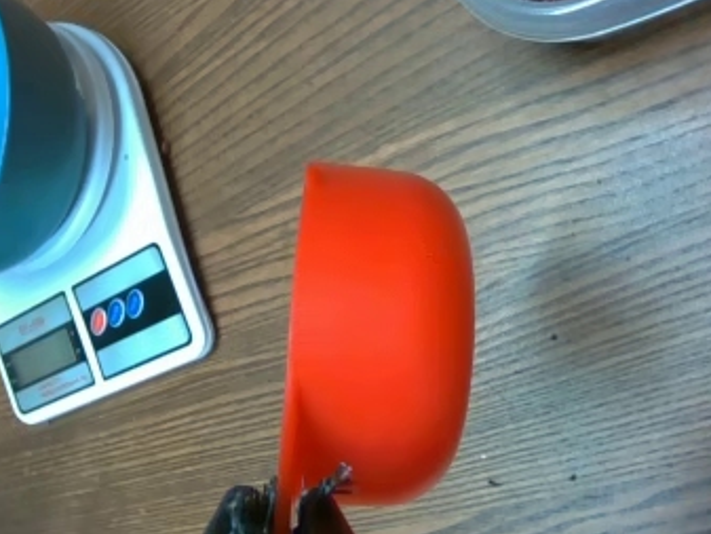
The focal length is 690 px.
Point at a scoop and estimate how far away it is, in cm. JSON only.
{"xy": [382, 279], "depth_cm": 10.4}
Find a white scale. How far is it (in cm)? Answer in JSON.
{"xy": [98, 319], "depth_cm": 37.2}
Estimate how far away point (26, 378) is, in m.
0.403
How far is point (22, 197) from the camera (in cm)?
30.7
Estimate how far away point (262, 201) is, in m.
0.344
